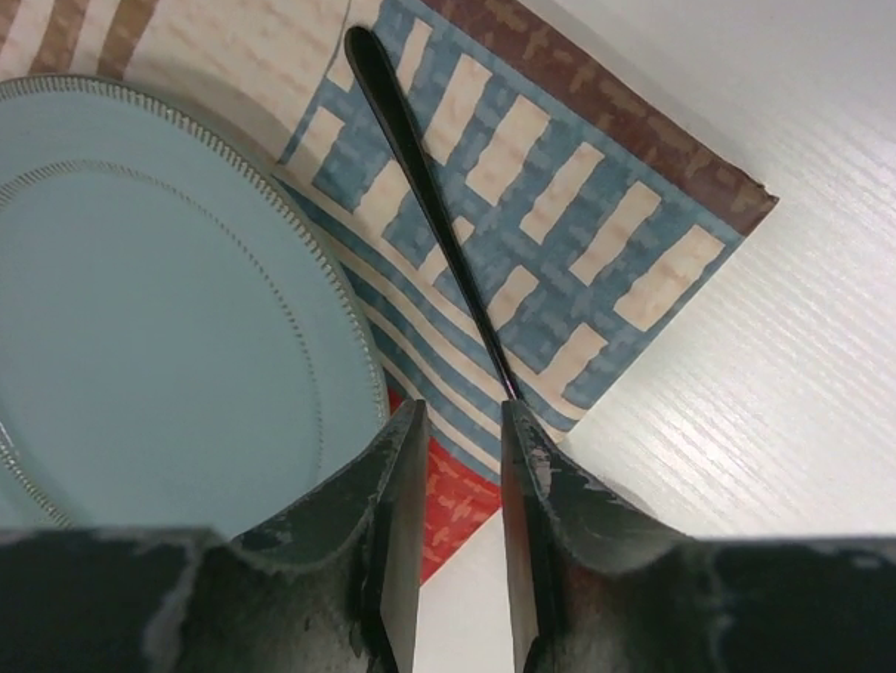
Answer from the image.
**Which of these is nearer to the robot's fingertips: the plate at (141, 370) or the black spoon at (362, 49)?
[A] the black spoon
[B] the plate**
[A]

